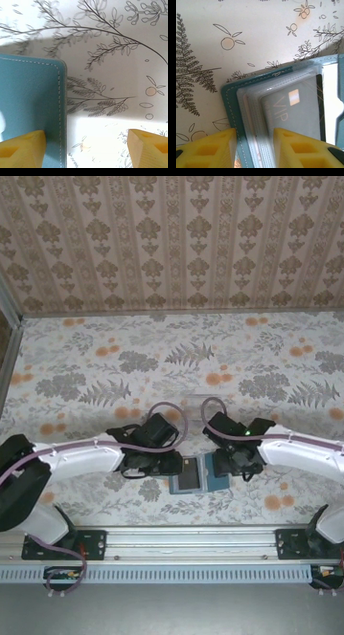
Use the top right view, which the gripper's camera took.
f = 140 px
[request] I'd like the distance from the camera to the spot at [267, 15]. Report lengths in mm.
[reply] 94 millimetres.
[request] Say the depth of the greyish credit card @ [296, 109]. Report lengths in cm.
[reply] 10.5 centimetres.
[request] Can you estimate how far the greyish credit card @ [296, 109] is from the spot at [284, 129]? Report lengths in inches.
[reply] 1.0 inches.
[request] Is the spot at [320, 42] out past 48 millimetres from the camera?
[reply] Yes.
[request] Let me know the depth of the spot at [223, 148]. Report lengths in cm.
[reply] 6.4 centimetres.
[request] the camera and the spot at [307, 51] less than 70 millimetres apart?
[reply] No.
